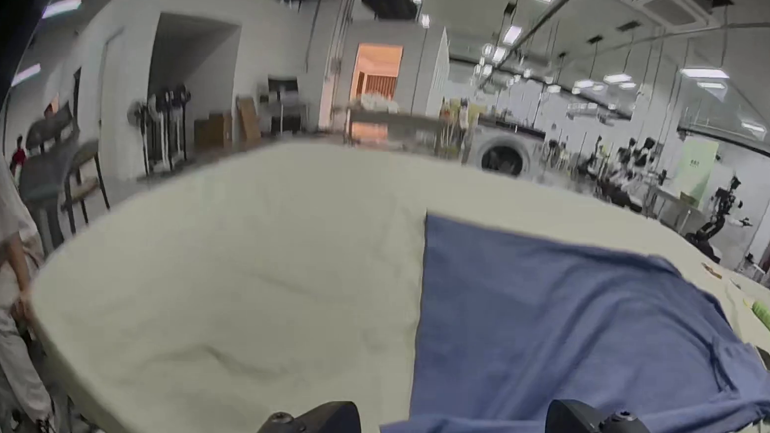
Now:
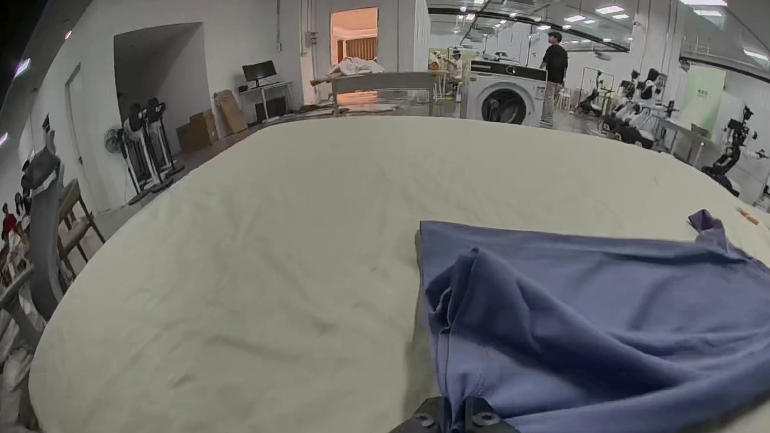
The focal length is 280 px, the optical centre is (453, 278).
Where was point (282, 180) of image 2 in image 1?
[307, 184]
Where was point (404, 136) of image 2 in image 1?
[410, 170]
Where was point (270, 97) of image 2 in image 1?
[287, 113]
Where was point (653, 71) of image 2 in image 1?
[649, 140]
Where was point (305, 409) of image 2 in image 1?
[316, 324]
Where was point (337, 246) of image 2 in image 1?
[352, 236]
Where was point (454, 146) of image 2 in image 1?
[451, 185]
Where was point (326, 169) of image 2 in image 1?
[344, 184]
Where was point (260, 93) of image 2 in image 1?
[279, 107]
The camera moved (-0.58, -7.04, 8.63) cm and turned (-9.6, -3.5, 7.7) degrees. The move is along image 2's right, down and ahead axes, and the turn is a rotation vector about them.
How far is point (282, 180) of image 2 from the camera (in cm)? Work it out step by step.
Same point in image 1: (307, 184)
Lens distortion: too large to triangulate
Depth ≈ 42.1 cm
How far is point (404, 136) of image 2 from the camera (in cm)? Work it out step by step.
Same point in image 1: (410, 170)
Lens distortion: too large to triangulate
Depth ≈ 64.9 cm
